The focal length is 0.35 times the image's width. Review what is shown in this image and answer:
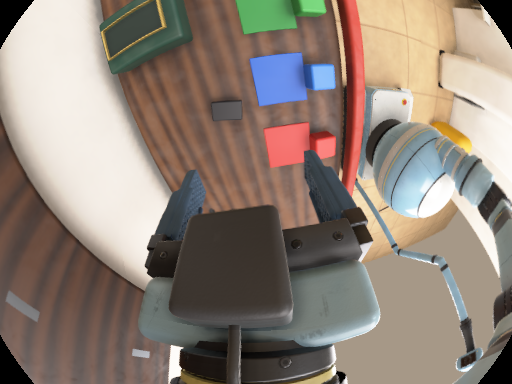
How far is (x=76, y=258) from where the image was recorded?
0.14 meters

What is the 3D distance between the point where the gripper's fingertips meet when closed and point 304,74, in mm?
252

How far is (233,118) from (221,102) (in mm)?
40

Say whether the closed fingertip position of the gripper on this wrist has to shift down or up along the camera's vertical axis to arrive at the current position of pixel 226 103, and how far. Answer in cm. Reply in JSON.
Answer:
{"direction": "up", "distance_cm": 14.9}

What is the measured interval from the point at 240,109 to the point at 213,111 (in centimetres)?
5.3

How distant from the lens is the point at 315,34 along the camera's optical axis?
22.7 centimetres

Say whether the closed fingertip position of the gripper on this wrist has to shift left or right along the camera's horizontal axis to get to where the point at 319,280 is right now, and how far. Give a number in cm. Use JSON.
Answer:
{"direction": "right", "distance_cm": 2.6}

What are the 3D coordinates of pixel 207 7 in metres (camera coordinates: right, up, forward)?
(-0.088, 0.335, 0.186)

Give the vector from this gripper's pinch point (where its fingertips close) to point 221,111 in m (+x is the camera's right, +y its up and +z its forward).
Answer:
(-0.062, 0.137, 0.154)

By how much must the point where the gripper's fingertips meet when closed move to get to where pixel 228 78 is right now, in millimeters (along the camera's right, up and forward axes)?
(-48, 199, 130)

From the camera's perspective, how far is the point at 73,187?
0.18 m

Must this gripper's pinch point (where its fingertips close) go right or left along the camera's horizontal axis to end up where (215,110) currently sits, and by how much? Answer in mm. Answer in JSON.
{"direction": "left", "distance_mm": 74}

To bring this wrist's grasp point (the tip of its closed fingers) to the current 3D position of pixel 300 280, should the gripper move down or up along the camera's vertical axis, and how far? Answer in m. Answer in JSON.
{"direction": "down", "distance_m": 0.048}

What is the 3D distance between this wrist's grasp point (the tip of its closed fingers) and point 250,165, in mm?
266

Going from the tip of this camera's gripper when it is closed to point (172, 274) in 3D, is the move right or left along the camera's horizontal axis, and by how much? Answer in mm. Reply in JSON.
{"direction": "left", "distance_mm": 32}

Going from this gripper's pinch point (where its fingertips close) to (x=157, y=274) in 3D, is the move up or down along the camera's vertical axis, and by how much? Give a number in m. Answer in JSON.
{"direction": "down", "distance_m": 0.055}

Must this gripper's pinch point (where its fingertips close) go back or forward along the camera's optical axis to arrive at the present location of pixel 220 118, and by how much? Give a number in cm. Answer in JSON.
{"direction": "forward", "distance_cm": 16.4}

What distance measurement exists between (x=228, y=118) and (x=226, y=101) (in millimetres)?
35

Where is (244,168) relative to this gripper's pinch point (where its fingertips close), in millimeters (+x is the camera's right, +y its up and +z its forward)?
(-24, 39, 267)

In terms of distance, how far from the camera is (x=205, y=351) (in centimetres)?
3.7
